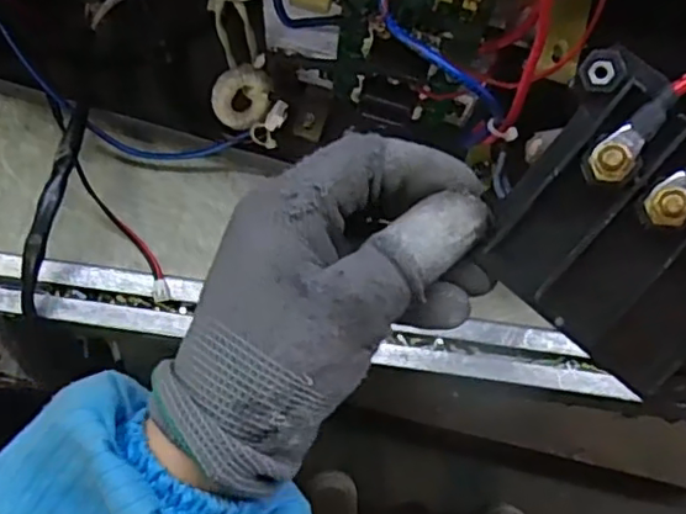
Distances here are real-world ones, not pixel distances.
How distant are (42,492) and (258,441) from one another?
0.068 m

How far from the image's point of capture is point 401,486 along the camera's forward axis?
1208 mm

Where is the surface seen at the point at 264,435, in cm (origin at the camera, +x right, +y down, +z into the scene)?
(-2.4, 5.5, 22.6)

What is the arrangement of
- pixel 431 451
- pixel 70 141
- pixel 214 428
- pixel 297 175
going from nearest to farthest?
pixel 214 428 < pixel 297 175 < pixel 70 141 < pixel 431 451

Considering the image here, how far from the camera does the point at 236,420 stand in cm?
22.2

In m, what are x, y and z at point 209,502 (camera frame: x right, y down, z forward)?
(-0.042, 0.077, 0.230)

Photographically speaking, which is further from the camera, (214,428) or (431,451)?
(431,451)

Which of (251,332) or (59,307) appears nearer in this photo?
(251,332)

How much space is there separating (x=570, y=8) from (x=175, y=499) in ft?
0.942

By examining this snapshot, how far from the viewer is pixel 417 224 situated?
242mm

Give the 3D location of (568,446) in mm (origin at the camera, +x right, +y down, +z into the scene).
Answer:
(329, 278, 1083)

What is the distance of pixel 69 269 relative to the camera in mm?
509

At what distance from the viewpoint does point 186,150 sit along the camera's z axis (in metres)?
0.526

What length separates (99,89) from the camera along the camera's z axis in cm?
53.0

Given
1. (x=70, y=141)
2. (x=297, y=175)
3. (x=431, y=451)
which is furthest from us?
(x=431, y=451)

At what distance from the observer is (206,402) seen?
0.731 feet

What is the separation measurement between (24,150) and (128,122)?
0.079 metres

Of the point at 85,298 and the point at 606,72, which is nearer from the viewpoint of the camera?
the point at 606,72

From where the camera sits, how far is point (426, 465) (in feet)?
3.990

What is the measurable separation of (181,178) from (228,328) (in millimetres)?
318

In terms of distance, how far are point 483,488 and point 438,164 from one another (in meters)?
1.068

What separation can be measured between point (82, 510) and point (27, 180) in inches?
13.80

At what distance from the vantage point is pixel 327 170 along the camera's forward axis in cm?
24.4
